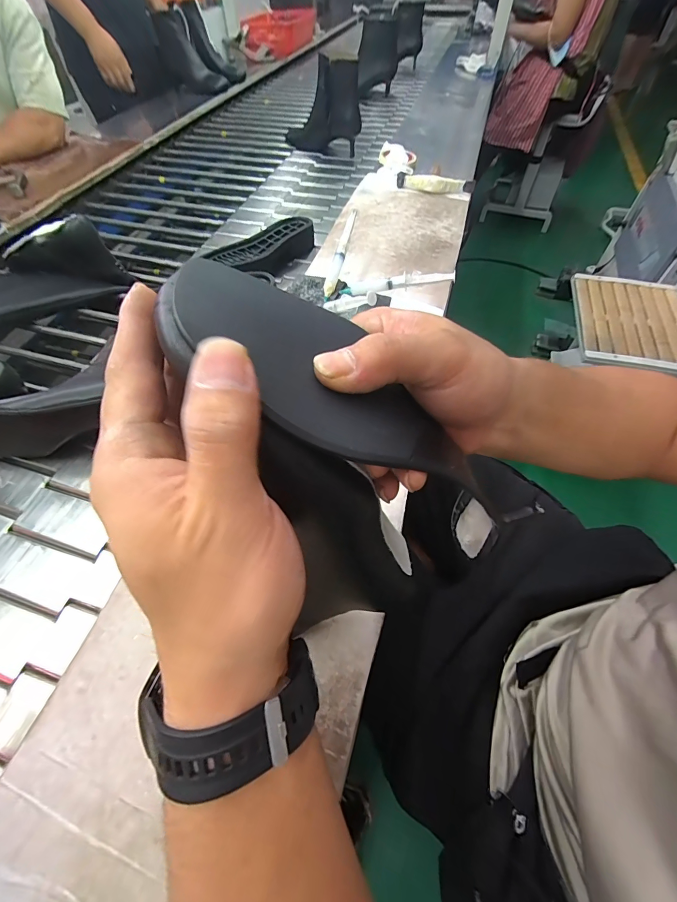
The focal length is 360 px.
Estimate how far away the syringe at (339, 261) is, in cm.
55.0
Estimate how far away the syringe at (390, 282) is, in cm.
50.8
